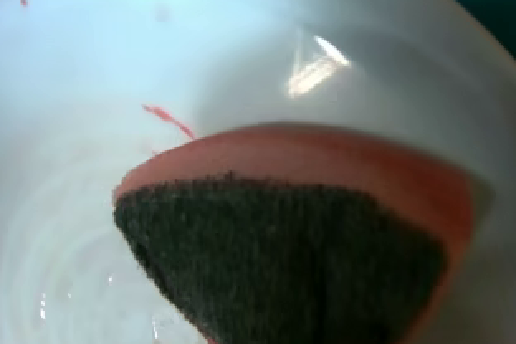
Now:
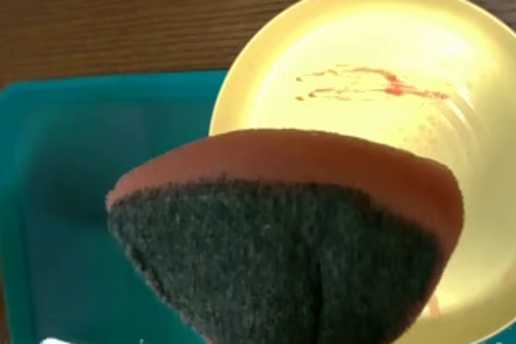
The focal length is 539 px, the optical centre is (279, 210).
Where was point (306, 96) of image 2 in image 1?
out of view
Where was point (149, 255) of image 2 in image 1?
on the gripper
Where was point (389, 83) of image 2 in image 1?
out of view
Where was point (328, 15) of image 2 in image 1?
out of view
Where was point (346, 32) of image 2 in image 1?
out of view
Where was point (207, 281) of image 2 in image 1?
on the gripper
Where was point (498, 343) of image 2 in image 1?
out of view
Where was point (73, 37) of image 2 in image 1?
out of view
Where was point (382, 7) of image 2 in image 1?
out of view
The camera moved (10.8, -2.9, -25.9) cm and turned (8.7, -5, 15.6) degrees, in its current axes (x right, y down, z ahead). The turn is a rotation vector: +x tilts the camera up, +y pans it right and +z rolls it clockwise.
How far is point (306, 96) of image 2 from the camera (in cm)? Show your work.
Same point in image 1: out of view, so can't triangulate
Depth by eye ~ 28.4 cm
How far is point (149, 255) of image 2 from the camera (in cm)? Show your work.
Same point in image 1: it moves with the camera, so can't triangulate
Depth by eye ~ 8.5 cm
